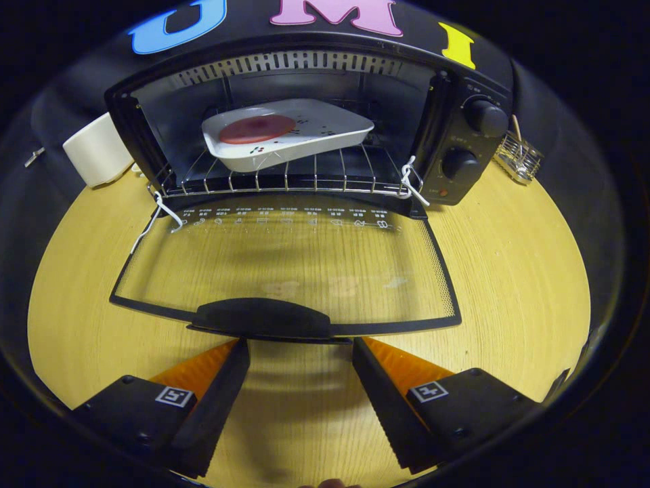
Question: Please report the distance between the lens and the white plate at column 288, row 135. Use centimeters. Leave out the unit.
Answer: 17.8

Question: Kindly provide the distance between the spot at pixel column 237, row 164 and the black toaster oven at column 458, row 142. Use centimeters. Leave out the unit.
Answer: 18.5

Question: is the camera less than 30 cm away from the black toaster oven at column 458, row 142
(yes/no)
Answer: Yes

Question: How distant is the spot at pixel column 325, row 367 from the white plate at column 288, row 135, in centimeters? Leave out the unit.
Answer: 22.4

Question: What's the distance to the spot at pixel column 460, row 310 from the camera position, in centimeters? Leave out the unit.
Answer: 17.2

